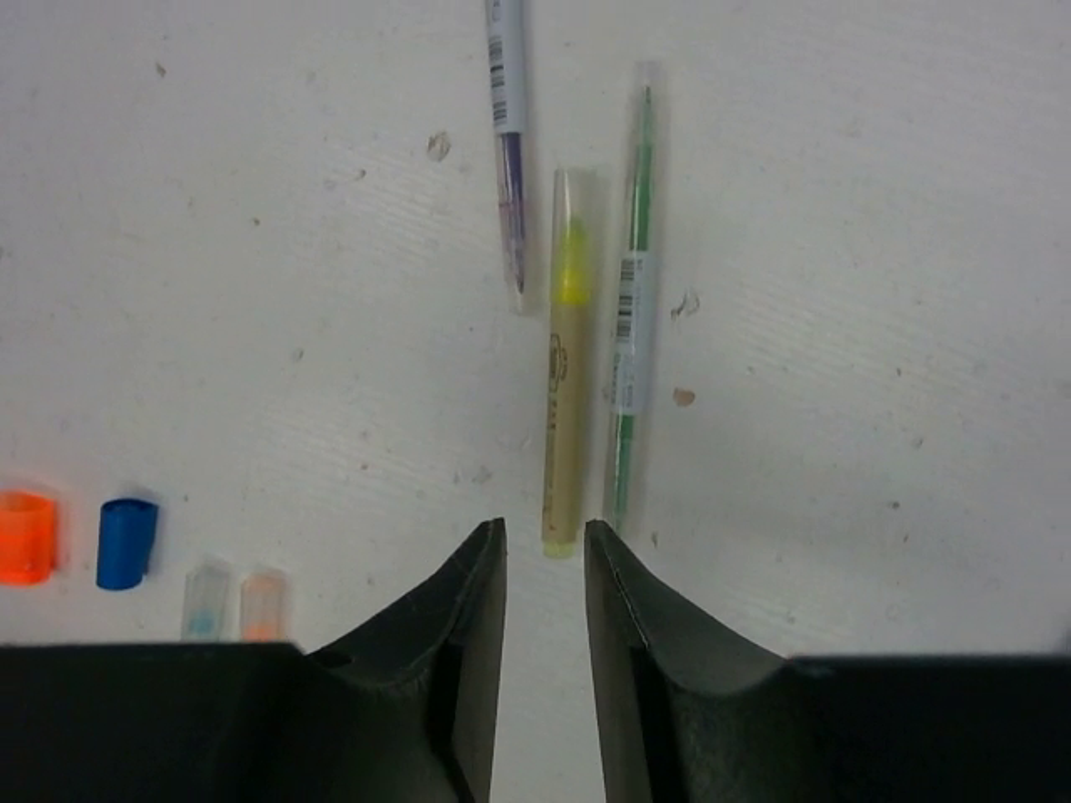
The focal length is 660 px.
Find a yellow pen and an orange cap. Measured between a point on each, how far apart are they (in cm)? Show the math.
Yellow pen: at (574, 184), depth ≈ 19.5 cm
Orange cap: at (27, 514), depth ≈ 24.1 cm
Difference in the image plane ≈ 22.7 cm
Depth difference = 24.1 − 19.5 = 4.6 cm
Total distance = √(difference in the image plane² + depth difference²) = √(22.7² + 4.6²) = 23.2 cm
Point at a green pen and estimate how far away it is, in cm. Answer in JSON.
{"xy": [638, 288], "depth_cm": 19.8}
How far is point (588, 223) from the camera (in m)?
0.197
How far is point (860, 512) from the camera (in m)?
0.201
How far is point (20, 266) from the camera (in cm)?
23.5
